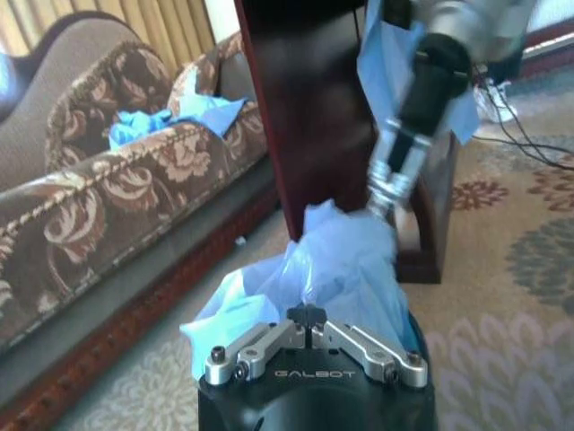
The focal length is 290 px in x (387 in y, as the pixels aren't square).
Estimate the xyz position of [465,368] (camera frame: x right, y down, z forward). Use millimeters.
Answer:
(329, 212, 548)

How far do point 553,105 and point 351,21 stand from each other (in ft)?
3.539

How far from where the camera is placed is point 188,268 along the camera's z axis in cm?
101.9

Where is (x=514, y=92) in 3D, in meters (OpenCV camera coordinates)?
(1.433, -0.611, 1.872)

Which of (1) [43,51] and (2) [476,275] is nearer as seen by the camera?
(2) [476,275]

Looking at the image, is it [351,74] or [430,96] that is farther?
[351,74]

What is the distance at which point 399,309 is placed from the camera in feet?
0.758

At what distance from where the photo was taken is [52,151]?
3.962 feet

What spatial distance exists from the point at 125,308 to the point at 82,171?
30.7cm

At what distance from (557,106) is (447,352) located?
4.857ft

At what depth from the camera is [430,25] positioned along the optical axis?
13.06 inches

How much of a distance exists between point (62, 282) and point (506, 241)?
3.691 feet

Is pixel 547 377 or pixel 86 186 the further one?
pixel 86 186

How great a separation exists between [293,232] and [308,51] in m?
0.537

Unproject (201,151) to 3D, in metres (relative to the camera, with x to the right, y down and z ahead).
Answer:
(-0.319, -0.178, 1.029)

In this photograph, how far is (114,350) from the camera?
80.1 cm

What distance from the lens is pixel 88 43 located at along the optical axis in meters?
1.641

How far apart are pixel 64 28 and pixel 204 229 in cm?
133.3

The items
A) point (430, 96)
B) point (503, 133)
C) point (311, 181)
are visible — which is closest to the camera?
point (430, 96)

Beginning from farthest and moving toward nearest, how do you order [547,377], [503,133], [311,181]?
[503,133] > [311,181] > [547,377]

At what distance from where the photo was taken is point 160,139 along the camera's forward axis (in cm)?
95.1

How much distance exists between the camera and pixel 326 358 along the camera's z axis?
13.6 cm

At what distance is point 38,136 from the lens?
1349mm
